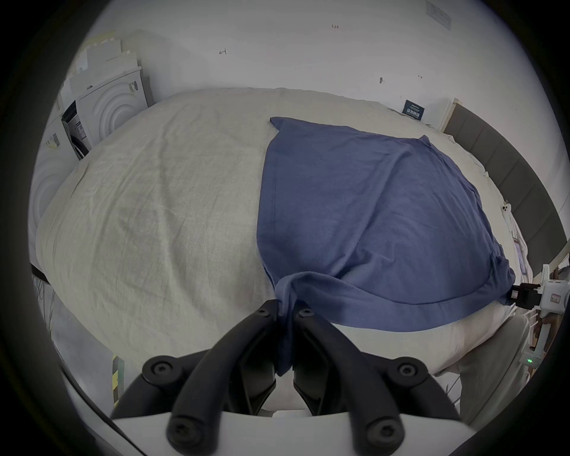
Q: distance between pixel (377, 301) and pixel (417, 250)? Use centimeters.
10.9
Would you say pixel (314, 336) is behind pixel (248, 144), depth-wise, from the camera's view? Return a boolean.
false
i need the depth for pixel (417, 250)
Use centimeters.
18.7
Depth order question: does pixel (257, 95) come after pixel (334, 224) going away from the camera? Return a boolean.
true
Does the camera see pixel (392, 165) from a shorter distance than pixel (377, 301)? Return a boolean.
false
